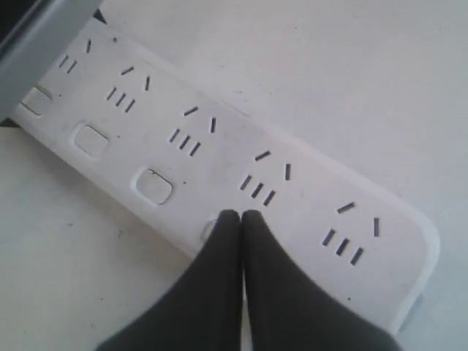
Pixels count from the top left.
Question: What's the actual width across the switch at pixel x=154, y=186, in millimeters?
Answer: It's about 11 millimeters across.

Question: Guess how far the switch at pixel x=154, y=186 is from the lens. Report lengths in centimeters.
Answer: Approximately 16.5 centimeters.

